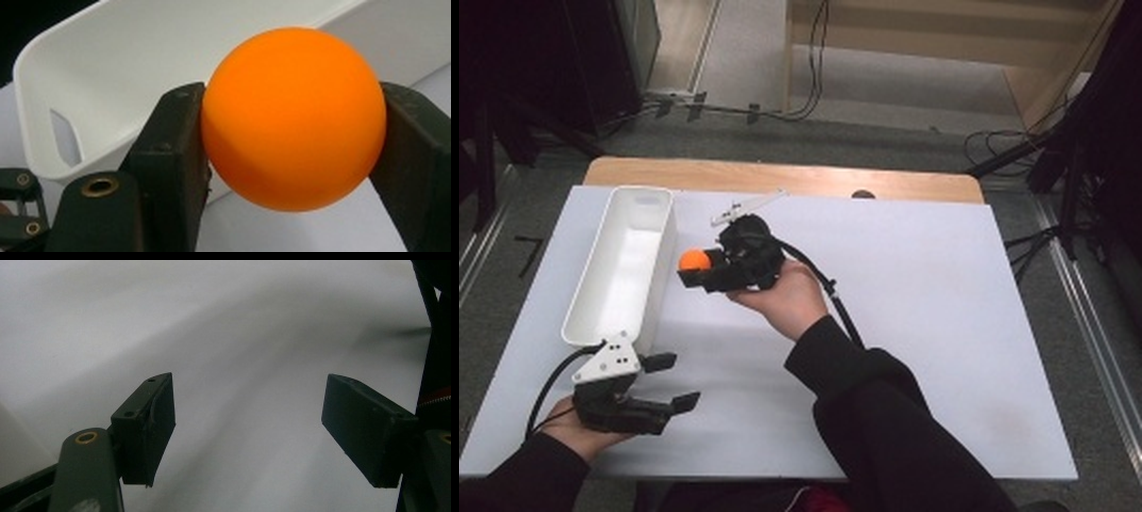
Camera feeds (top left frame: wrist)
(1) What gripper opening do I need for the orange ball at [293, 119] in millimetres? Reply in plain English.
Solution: The orange ball at [293, 119]: about 42 mm.
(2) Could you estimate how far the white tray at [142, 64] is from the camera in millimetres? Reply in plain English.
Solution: It's roughly 265 mm from the lens.
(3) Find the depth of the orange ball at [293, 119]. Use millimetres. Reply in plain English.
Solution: I'd estimate 85 mm.
